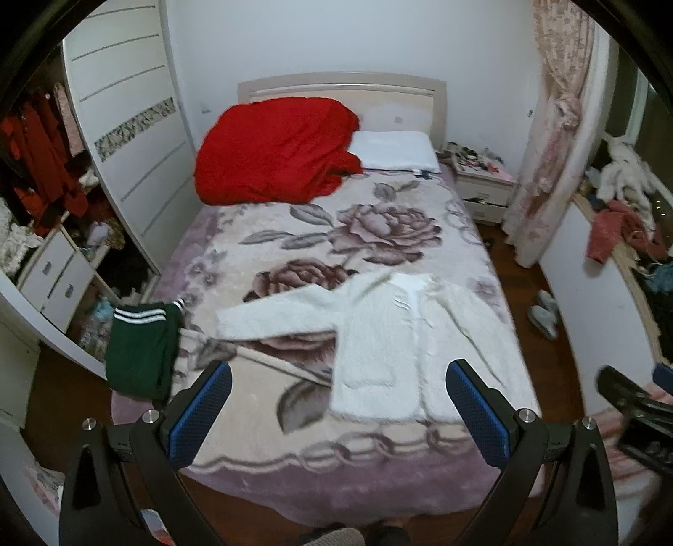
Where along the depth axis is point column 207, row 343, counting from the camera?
Estimated at 82.5 centimetres.
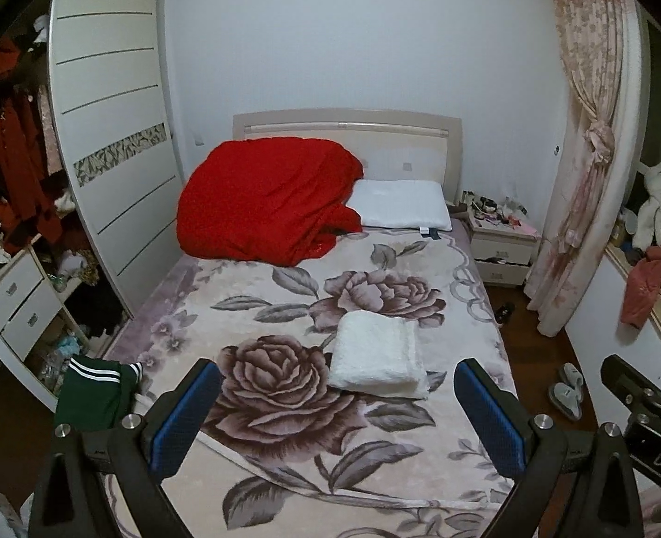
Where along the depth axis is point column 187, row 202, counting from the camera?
Estimated at 133.8 centimetres.
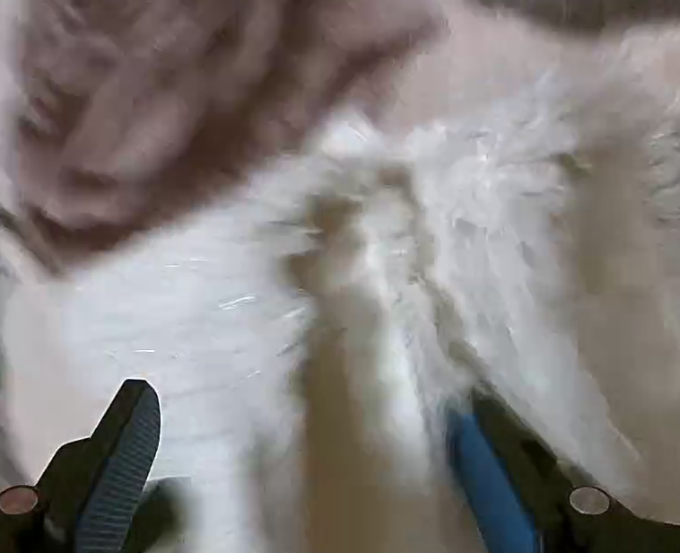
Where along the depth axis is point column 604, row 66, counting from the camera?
Estimated at 15.9 centimetres.
